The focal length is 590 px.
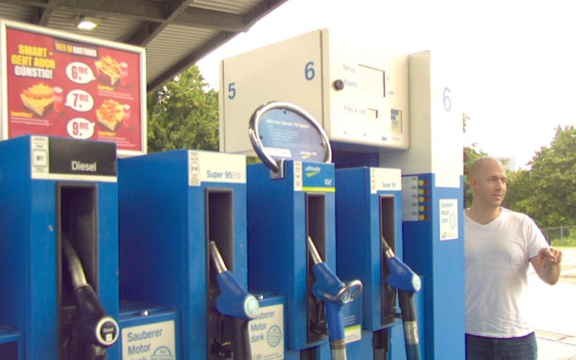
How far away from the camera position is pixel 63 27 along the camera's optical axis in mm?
1462

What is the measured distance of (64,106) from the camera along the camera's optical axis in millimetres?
1368

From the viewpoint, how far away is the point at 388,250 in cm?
247

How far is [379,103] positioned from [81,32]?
90cm

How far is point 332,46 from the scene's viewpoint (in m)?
1.90

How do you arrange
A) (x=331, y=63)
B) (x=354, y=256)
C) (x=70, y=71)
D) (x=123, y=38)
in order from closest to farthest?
(x=70, y=71) → (x=123, y=38) → (x=331, y=63) → (x=354, y=256)

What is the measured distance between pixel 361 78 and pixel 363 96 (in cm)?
6

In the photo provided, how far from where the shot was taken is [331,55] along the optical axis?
6.27ft

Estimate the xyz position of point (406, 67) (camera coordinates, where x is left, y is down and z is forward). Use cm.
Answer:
(-42, -39, 226)

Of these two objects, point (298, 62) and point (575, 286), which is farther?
point (575, 286)

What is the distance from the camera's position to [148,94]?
1586mm

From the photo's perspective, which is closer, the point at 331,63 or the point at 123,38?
the point at 123,38

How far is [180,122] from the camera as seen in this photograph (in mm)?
1627

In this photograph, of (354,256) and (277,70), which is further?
(354,256)

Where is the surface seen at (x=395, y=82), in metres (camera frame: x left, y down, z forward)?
(-0.37, -0.33, 2.20)

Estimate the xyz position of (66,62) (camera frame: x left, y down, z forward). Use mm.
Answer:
(589, -305, 1517)

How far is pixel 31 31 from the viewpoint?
4.75ft

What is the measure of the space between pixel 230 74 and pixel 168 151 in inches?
30.8

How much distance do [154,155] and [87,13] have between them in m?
0.45

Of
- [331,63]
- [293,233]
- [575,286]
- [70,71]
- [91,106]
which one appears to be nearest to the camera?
[70,71]

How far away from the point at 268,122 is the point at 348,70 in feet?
1.48

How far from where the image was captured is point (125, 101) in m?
1.65

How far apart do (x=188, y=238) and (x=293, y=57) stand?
686 millimetres
